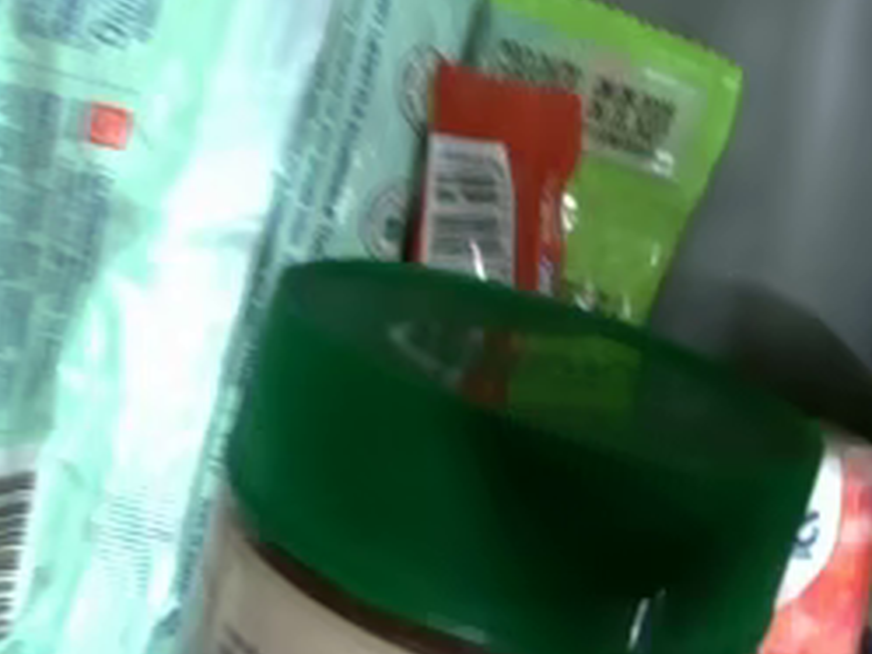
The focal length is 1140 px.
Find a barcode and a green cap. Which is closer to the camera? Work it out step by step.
Barcode: pixel (471, 173), depth ≈ 16.8 cm
Green cap: pixel (509, 466), depth ≈ 10.7 cm
Compare the depths: 10.7 < 16.8
Closer: green cap
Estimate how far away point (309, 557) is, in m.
0.113
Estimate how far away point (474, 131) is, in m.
0.169
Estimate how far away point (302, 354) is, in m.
0.118
